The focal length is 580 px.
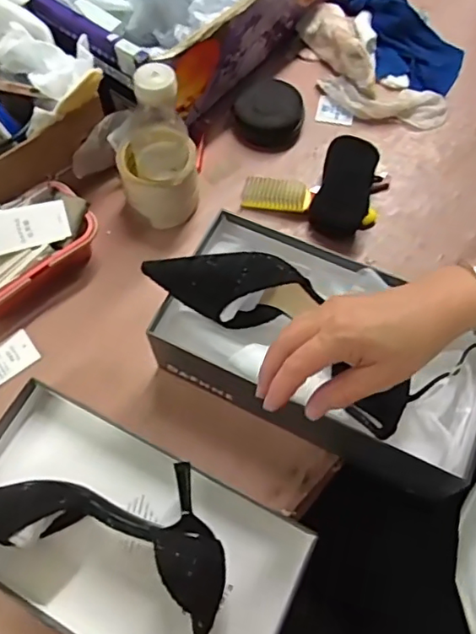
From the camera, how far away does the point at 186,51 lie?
2.018 feet

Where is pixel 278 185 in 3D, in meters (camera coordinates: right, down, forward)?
(0.048, -0.155, 0.676)

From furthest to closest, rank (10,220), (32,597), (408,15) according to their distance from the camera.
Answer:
(408,15)
(10,220)
(32,597)

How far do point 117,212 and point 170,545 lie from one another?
0.376 meters

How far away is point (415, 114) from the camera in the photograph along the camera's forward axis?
2.487 ft

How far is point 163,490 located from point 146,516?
2.7 centimetres

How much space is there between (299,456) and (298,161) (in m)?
0.366

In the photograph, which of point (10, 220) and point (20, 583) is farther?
point (10, 220)

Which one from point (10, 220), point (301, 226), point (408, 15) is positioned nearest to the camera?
point (10, 220)

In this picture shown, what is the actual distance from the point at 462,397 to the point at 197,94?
1.495 feet

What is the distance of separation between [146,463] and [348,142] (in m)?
0.428

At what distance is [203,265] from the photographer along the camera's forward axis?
0.508 metres

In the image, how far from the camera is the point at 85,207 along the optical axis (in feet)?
2.038

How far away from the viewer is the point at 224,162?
2.379ft

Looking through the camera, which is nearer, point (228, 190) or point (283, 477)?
point (283, 477)

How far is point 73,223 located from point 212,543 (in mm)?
350

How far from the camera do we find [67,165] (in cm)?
67.1

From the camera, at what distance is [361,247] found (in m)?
0.679

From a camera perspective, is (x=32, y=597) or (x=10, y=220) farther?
(x=10, y=220)

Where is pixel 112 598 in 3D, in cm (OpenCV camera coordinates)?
(-10.9, 24.1, 51.5)

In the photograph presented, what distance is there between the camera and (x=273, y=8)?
2.359 feet

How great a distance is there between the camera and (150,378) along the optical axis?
0.606 m

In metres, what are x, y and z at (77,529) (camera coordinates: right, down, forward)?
(-0.146, 0.191, 0.536)
